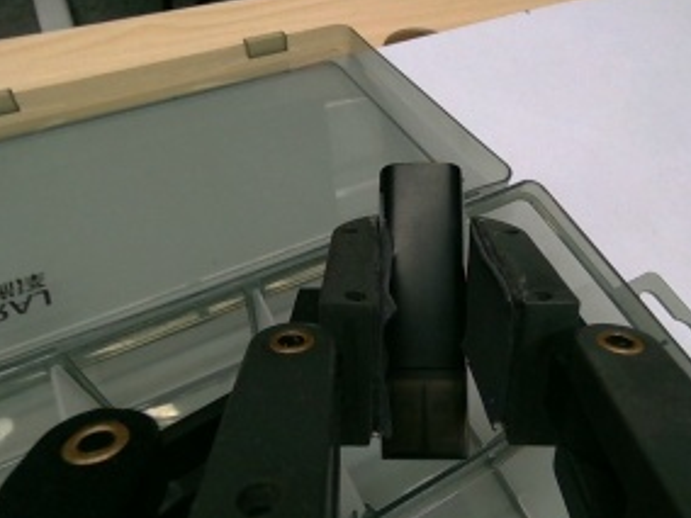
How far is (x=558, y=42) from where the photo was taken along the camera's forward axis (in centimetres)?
28.2

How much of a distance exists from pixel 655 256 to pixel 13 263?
0.235 metres

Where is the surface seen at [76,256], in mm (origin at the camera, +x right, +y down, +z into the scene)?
(-88, -1, 180)

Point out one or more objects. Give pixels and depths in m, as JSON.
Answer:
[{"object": "block", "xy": [424, 251], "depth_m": 0.096}]

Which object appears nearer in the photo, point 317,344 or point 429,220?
point 317,344

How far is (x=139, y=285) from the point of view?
0.571ft

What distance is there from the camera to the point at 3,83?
0.260 meters

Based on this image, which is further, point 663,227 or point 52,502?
point 663,227

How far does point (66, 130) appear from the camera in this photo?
0.708 feet

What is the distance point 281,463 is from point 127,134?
0.194 metres

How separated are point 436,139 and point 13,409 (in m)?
0.163

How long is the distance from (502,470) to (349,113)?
15.3cm

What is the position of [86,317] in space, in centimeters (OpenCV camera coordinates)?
(-7.7, 1.7, 16.3)

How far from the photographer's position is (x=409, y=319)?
0.092 m

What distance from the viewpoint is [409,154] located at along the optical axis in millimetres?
210

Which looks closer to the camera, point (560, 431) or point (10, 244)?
point (560, 431)

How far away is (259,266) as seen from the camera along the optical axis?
0.183 meters

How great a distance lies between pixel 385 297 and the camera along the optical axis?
0.294 feet
